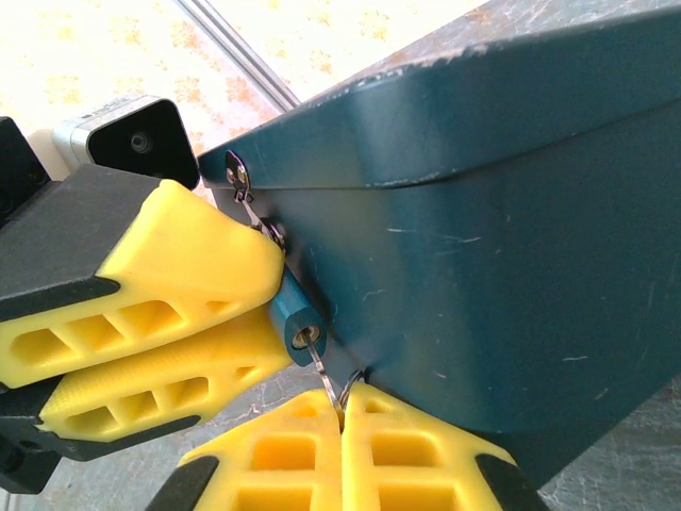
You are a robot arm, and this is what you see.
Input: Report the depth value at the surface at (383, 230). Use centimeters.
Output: About 7.1 centimeters
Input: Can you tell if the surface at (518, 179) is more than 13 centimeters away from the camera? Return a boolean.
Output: False
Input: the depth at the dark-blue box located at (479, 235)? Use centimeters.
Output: About 6.5 centimeters
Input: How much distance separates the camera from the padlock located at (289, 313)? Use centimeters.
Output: About 9.7 centimeters
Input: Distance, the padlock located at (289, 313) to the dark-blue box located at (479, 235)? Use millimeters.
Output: About 49 millimeters
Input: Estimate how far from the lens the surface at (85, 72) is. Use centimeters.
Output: About 64.1 centimeters
